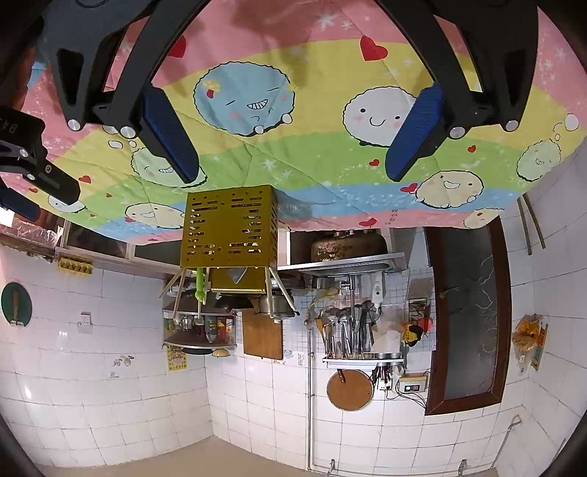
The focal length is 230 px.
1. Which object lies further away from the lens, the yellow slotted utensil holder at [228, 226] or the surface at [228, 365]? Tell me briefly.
The more distant is the surface at [228, 365].
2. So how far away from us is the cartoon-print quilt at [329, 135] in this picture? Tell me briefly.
23.1 cm or so.
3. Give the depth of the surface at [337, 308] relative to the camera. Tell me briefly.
I'd estimate 157.2 cm.
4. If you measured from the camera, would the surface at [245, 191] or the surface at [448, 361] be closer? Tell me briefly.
The surface at [245, 191] is in front.
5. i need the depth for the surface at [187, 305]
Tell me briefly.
211.3 cm, roughly.
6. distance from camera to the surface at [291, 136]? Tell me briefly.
It's about 23.5 cm away.
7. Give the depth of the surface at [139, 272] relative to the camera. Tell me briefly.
Maybe 153.4 cm.
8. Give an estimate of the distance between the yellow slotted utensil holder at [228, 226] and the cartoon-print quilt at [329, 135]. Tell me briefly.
~20.0 cm
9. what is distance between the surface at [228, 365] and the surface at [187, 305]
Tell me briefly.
It comes to 75.7 cm.
